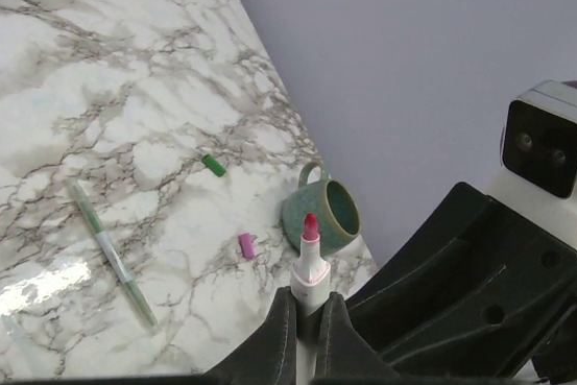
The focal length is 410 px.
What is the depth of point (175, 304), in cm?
39.7
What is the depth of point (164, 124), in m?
0.472
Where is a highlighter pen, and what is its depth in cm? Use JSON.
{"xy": [122, 272], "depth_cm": 35.4}
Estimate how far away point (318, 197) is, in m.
0.555
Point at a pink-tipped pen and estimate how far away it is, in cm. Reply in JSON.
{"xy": [310, 231], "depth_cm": 11.7}
